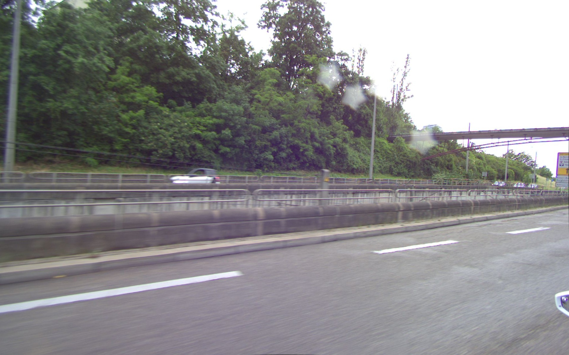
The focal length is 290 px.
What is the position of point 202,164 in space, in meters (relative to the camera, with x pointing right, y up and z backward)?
(-7.18, 1.25, -24.86)

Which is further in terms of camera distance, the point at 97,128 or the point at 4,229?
the point at 97,128

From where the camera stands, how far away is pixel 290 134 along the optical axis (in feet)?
104

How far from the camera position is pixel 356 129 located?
45245 mm

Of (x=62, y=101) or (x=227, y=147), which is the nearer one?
(x=62, y=101)

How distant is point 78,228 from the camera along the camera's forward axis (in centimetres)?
479

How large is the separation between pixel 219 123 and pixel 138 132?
6.49 metres

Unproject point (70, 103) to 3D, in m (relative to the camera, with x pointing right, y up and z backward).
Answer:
(-13.84, 4.71, -18.69)

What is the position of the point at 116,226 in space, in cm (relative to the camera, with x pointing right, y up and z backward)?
(-297, -78, -509)

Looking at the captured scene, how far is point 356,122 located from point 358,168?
9.32m

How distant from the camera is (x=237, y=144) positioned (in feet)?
87.2

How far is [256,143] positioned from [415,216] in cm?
1973

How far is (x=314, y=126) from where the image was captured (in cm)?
3371

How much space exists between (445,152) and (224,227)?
54867 mm

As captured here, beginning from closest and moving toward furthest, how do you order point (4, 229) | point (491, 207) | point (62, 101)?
point (4, 229), point (491, 207), point (62, 101)

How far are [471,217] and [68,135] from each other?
80.7 feet

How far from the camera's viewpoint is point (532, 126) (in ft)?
112

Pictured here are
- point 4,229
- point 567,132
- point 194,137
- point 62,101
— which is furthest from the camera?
point 567,132

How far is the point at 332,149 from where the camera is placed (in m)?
33.3

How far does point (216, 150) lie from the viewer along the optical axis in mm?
26907

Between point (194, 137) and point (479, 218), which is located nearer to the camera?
point (479, 218)

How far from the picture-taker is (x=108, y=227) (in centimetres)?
501

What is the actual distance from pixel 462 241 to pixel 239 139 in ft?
68.7
